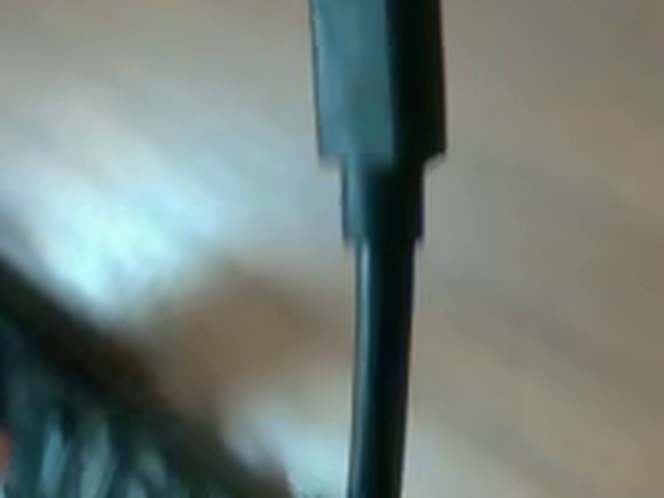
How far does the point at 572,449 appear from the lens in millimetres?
316

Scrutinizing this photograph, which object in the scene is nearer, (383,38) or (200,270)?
(383,38)

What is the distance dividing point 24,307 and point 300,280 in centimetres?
16.3

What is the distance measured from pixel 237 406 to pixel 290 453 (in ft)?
0.099

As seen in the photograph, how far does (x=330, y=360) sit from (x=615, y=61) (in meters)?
0.141

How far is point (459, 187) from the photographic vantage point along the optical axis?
345 mm

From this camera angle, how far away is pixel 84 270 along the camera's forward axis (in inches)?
18.34

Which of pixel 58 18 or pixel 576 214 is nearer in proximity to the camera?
pixel 576 214

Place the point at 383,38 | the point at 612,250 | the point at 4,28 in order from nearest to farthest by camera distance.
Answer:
the point at 383,38 < the point at 612,250 < the point at 4,28

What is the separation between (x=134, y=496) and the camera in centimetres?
40.2

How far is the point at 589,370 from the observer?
1.029 feet

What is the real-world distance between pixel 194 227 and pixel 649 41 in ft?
0.637

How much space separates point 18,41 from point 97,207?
10.4 cm

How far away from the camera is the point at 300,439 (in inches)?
15.09

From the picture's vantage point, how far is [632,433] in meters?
0.304

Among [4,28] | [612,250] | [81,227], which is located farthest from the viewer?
[4,28]

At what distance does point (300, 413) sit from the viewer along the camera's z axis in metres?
0.384

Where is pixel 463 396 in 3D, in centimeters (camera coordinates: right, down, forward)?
(4.2, 4.6, 34.0)

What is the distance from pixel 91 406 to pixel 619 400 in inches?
8.17

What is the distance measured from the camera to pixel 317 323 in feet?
1.248

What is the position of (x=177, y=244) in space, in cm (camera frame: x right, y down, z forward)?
(-6.0, -0.3, 42.8)

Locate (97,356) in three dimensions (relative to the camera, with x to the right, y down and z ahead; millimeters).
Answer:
(-96, 44, 456)

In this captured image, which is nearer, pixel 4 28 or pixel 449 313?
pixel 449 313
